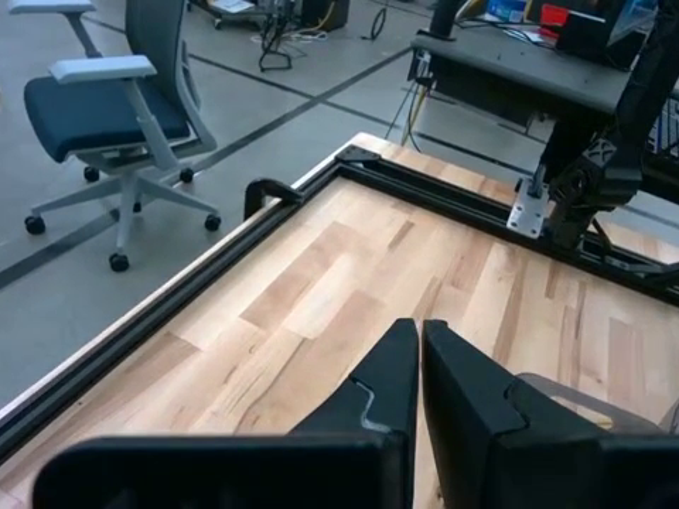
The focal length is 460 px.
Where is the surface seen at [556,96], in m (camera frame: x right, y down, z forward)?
(0.421, -0.306, 0.856)

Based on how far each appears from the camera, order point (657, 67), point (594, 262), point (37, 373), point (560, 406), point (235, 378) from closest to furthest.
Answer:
point (560, 406) < point (235, 378) < point (657, 67) < point (594, 262) < point (37, 373)

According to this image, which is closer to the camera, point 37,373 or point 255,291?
point 255,291

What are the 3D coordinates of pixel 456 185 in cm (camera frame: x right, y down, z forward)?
(19.5, -11.4, 75.3)

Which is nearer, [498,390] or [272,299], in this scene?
[498,390]

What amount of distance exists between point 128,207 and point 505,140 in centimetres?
242.2

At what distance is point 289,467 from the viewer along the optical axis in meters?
0.04

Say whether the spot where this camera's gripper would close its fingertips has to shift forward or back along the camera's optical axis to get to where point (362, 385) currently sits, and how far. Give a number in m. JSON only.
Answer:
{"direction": "back", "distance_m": 0.036}

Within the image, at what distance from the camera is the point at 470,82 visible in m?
0.95

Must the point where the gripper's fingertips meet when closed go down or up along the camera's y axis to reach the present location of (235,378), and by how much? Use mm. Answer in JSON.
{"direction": "down", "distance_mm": 97}

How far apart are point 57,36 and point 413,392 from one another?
13.225ft

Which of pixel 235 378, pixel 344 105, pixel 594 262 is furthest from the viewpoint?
pixel 344 105

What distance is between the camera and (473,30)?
3.478 ft

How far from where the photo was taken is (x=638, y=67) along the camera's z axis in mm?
512

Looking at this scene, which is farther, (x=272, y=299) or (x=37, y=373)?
(x=37, y=373)

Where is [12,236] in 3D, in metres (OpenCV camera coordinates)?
(-1.194, -0.064, 1.768)

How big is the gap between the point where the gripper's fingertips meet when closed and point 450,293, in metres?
0.48

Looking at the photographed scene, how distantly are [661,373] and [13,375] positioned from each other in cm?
155.2

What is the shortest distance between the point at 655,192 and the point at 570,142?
188 millimetres

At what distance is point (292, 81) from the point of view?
10.611ft

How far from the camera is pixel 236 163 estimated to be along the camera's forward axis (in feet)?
7.64

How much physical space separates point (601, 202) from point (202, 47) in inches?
138.13

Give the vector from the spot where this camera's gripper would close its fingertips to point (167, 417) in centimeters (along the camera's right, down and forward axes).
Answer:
(-16.6, 12.0, 29.6)

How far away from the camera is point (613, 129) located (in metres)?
0.55

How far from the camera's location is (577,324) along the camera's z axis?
55.5 cm

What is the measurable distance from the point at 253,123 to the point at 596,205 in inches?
92.15

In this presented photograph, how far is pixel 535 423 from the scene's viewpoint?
0.190 feet
